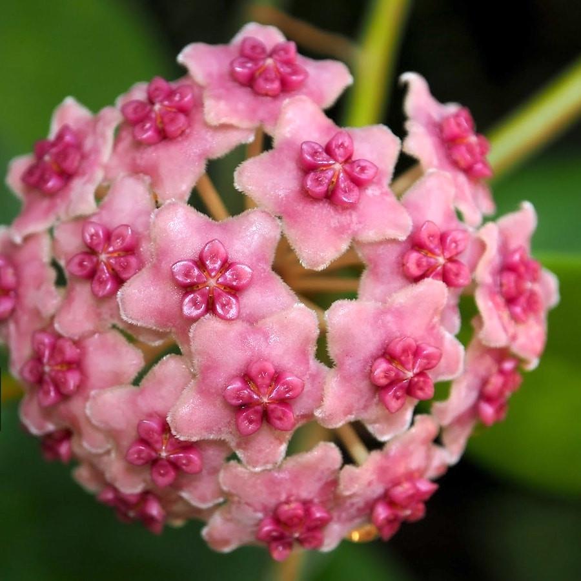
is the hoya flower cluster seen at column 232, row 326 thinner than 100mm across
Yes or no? yes
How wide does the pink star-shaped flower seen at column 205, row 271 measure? The true width of the pink star-shaped flower seen at column 205, row 271 is 14mm.
